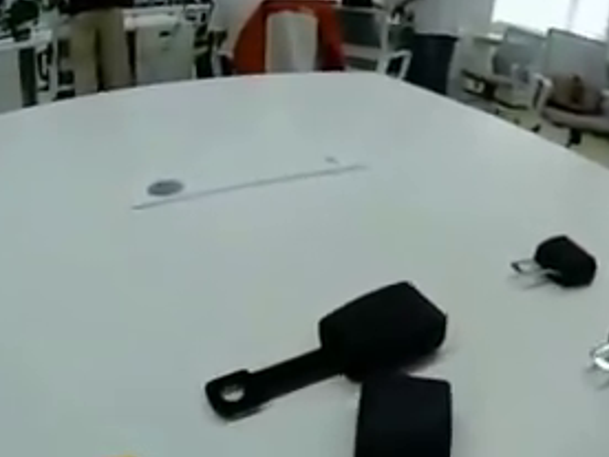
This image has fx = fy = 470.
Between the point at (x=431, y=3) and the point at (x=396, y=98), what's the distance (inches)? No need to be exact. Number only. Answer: 136
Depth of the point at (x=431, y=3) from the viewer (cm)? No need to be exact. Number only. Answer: 386
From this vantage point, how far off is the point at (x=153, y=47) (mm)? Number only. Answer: 3029
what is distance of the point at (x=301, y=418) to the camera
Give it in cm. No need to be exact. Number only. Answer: 25
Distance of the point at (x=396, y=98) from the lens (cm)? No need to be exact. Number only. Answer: 104
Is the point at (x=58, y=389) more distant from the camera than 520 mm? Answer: No
